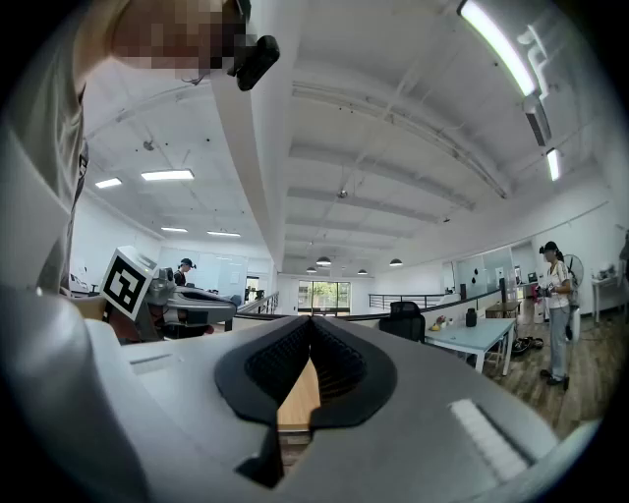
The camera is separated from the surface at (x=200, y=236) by 5.46 m.
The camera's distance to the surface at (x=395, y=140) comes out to 2.13 m.
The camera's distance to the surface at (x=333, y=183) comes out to 3.53 m.
